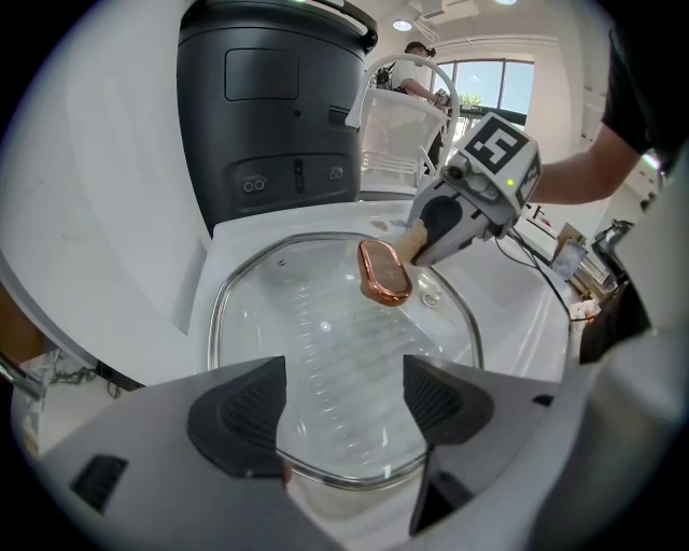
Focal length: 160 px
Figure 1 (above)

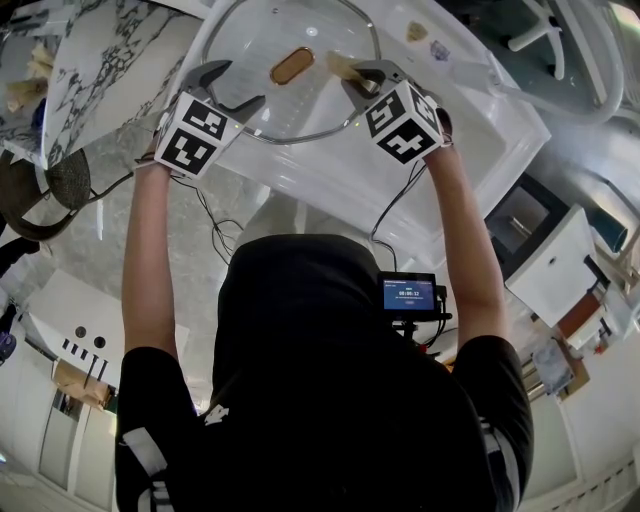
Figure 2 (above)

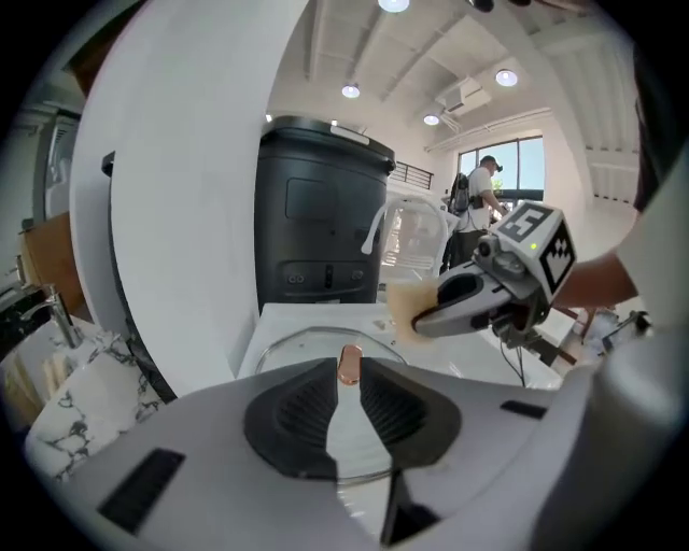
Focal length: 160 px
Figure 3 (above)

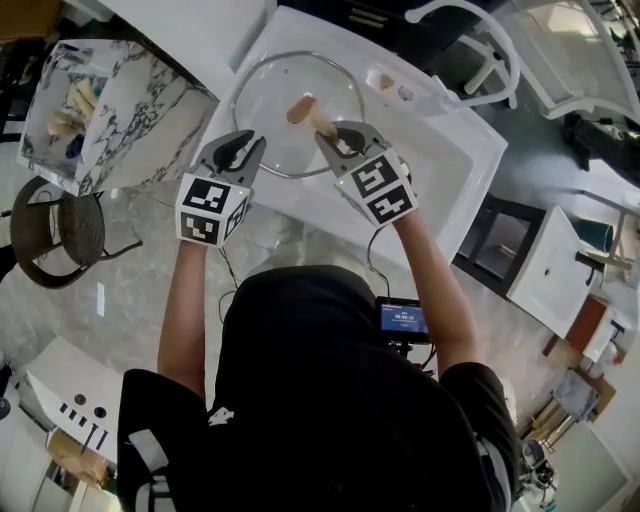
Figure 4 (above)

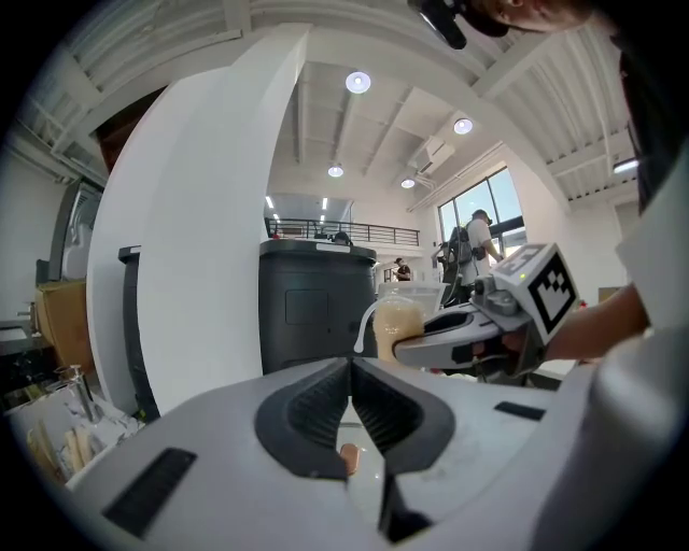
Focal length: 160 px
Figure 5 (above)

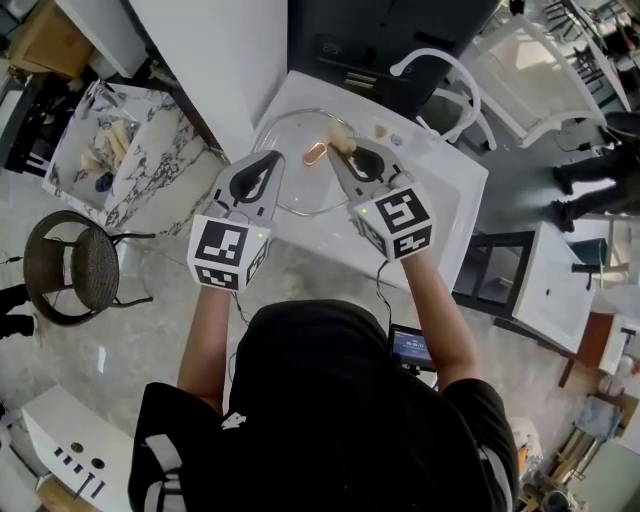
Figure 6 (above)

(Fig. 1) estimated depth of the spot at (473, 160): 12.6 cm
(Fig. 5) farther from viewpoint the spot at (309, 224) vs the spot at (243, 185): the spot at (309, 224)
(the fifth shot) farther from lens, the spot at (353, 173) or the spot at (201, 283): the spot at (353, 173)
